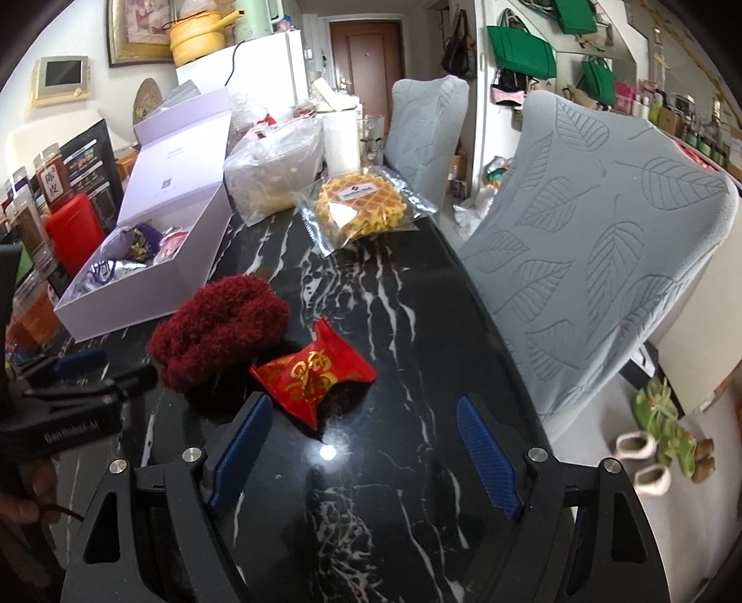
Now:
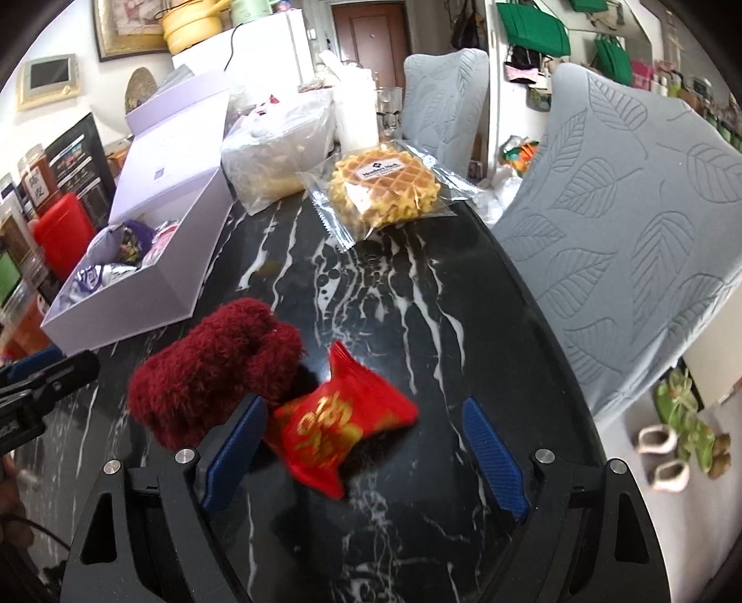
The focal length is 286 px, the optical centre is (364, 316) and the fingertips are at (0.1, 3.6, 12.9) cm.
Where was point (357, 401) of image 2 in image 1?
[334, 357]
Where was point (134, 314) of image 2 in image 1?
[144, 305]
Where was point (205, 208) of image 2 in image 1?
[210, 218]
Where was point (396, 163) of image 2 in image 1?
[370, 187]
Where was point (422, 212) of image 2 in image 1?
[390, 227]
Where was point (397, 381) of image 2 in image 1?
[361, 351]
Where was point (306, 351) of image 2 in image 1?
[292, 330]
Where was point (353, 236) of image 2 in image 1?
[333, 245]
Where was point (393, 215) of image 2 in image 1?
[365, 229]
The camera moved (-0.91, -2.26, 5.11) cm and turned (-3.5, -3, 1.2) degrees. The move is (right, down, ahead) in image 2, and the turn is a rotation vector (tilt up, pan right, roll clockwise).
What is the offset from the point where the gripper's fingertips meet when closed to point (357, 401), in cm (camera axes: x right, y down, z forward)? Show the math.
Match in image 1: (334, 357)
Lens distortion: small
Without the rotation = (334, 357) rotated by (3.5, 3, -1.2) degrees = (350, 340)
Shift in y = 340 - 401 = -61 px
Pixels from centre = 340 - 316 = 24 px
Depth = (focal length × move down - pixels from centre × move ahead) / shift = (286 × (-2.26) - 24 × 5.11) / (-61) = (-646.36 - 122.64) / (-61) = -769 / (-61) = 12.6 cm
Right of the camera ≈ -0.3 cm
Down from the camera ≈ 3.9 cm
From the fingertips = (right, down, depth) - fingertips = (-0.3, 3.9, 12.6) - (0.1, 3.6, 12.9) = (-0.4, 0.3, -0.3) cm
Is that point where the fingertips would close? yes
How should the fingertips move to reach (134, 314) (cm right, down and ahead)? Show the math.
Match in image 1: (144, 305)
Lens distortion: too large to triangulate
Depth ≈ 18.9 cm
Right of the camera ≈ -19.9 cm
Down from the camera ≈ -0.2 cm
From the fingertips = (right, down, depth) - fingertips = (-19.9, -0.2, 18.9) - (0.1, 3.6, 12.9) = (-20.0, -3.8, 6.0) cm
Is that point where the fingertips would close? no
